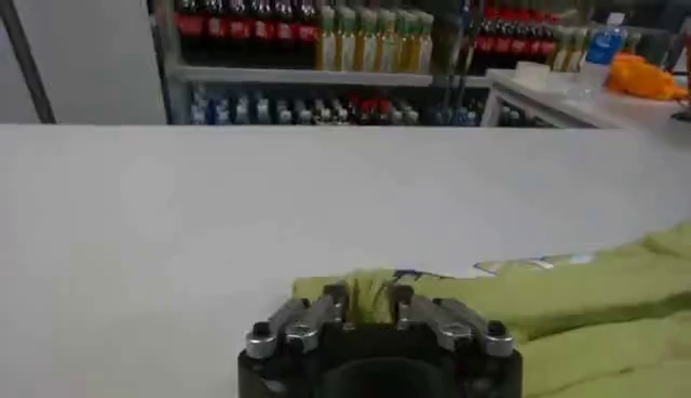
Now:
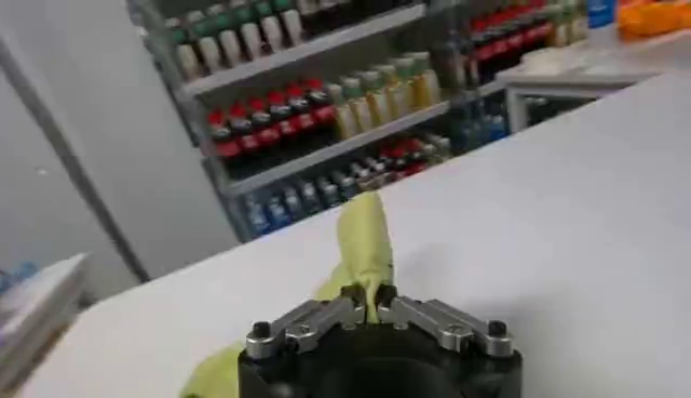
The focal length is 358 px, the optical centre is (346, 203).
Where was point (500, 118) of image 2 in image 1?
[474, 115]
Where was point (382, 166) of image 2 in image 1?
[346, 113]
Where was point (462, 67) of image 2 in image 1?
[459, 49]
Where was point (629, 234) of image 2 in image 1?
[532, 255]
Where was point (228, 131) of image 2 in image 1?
[194, 4]
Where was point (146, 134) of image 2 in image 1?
out of view
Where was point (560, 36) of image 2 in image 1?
[559, 59]
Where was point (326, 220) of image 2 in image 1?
[257, 135]
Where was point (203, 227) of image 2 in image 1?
[138, 102]
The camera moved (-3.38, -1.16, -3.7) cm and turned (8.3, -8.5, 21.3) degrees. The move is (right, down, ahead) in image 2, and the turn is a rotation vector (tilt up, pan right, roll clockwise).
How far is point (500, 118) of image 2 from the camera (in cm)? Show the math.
In image 1: (474, 115)
Lens distortion: small
Without the rotation = (474, 115) rotated by (-8.3, 8.5, -21.3) degrees = (497, 113)
Shift in y = 113 - 118 = -5 px, too small to triangulate
Depth by eye: about 147.7 cm
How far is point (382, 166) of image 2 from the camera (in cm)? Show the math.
In image 1: (346, 113)
Lens distortion: small
Without the rotation = (346, 113) rotated by (-8.3, 8.5, -21.3) degrees = (375, 162)
Shift in x = 375 - 382 = -7 px, too small to triangulate
Depth by eye: about 139.4 cm
